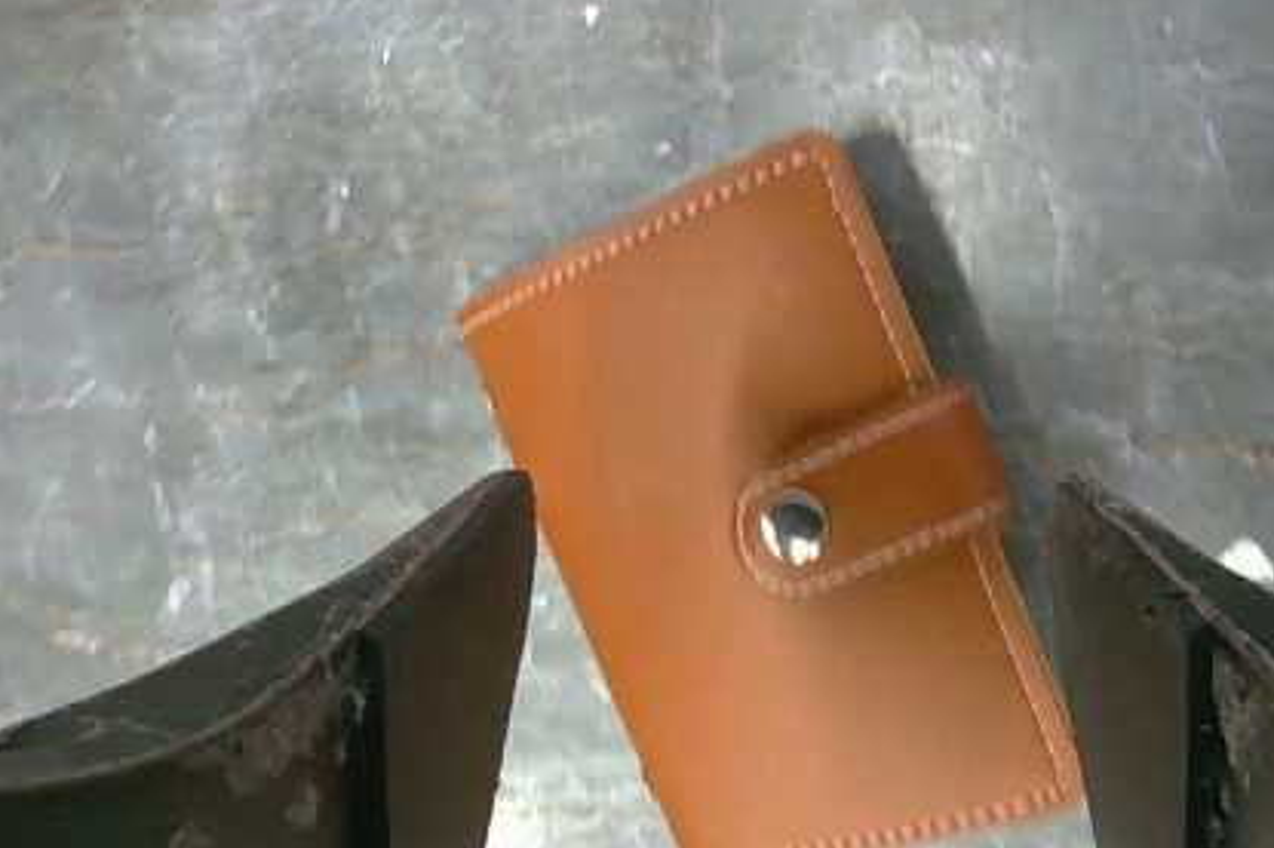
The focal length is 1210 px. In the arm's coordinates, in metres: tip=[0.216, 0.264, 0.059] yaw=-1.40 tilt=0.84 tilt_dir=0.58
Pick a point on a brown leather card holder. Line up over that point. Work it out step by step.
Brown leather card holder: at (769, 496)
Going straight down, the gripper lands at: (860, 463)
Gap right in the image ≈ -0.013 m
Gap up in the image ≈ -0.005 m
Image right, in the arm's axes = (cos(yaw), sin(yaw)) = (cos(-1.40), sin(-1.40)) = (0.170, -0.985)
Image up, in the arm's axes = (-sin(yaw), cos(yaw)) = (0.985, 0.170)
Move = gap right × image right + gap up × image up = -0.013 × (0.170, -0.985) + (-0.005) × (0.985, 0.170) = (-0.007, 0.012) m
Goal = tip + move = (0.216, 0.264) + (-0.007, 0.012) = (0.209, 0.276) m
Distance to move = √((-0.007)² + 0.012²) = 0.014 m
Lined up before the move (within 0.02 m)? 0.014 < 0.02, so yes
